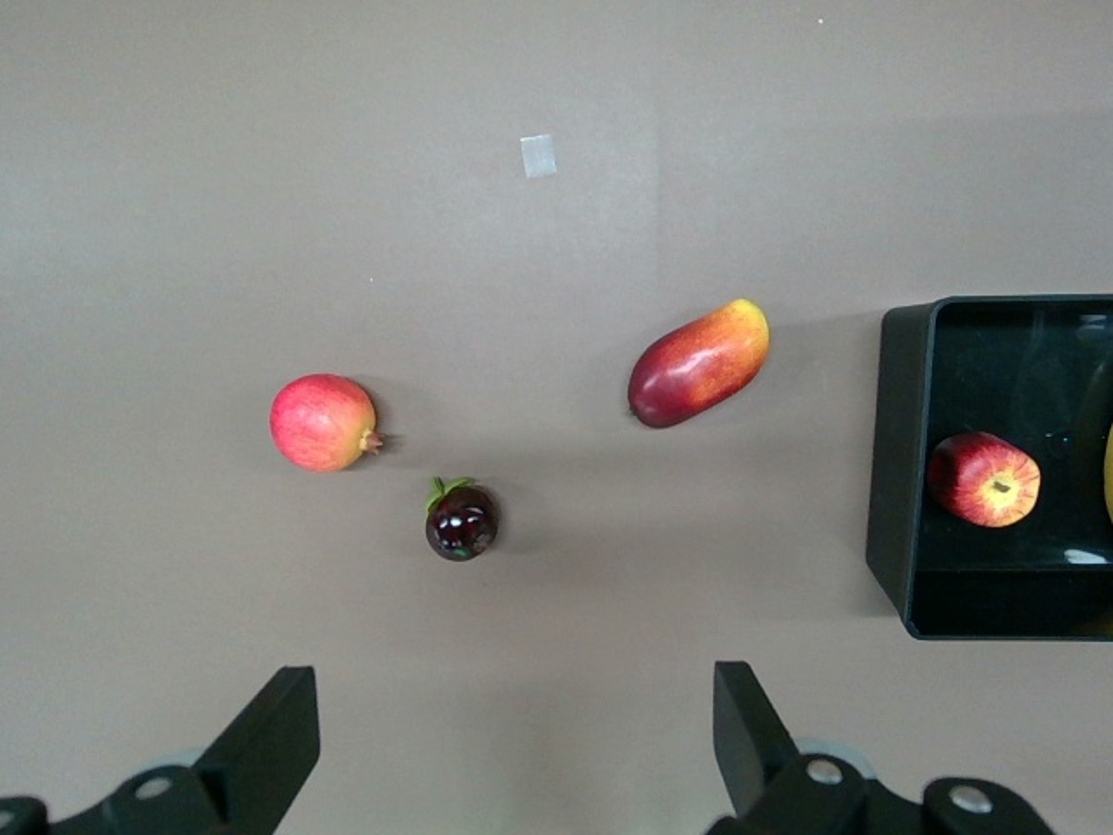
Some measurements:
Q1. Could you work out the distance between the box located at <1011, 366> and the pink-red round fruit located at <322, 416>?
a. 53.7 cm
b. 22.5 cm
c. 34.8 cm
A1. a.

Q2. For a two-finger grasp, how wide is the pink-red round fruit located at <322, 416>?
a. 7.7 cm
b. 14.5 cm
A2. a.

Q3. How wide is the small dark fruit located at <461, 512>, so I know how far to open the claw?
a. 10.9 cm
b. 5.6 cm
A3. b.

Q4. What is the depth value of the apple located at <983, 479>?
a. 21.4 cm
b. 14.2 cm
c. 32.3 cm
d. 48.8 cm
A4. d.

